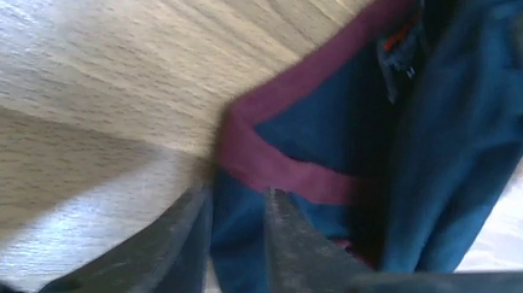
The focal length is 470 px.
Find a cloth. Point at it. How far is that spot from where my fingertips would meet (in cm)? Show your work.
Where the fingertips would meet: at (235, 197), depth ≈ 14.9 cm
Cloth: at (448, 129), depth ≈ 20.6 cm
Ahead = object depth - fingertip depth = 20.6 - 14.9 = 5.7 cm
Right of the fingertips ≈ 9.1 cm
Down from the fingertips ≈ -2.3 cm
Total distance = sqrt(ahead^2 + right^2 + down^2) = sqrt(5.7^2 + 9.1^2 + (-2.3)^2) = 11.0 cm
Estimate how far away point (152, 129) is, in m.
0.155
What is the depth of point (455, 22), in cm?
20.5
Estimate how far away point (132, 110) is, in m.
0.147
